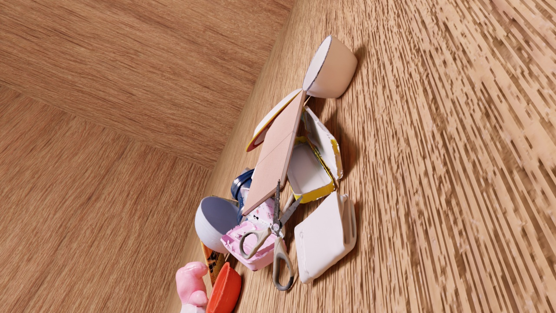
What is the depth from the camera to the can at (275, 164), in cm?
88.8
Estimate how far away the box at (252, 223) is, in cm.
73.8
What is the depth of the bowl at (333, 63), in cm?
74.4
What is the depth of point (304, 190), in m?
0.738
